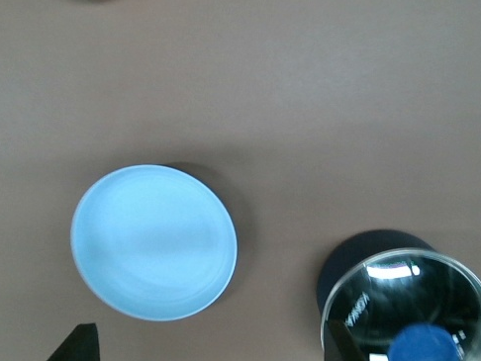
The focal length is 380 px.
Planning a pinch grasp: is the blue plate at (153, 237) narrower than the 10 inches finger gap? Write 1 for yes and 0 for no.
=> 1
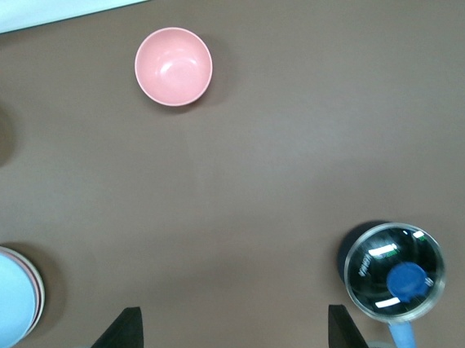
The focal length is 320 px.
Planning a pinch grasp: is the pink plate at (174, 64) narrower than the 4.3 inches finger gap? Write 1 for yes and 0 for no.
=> 0
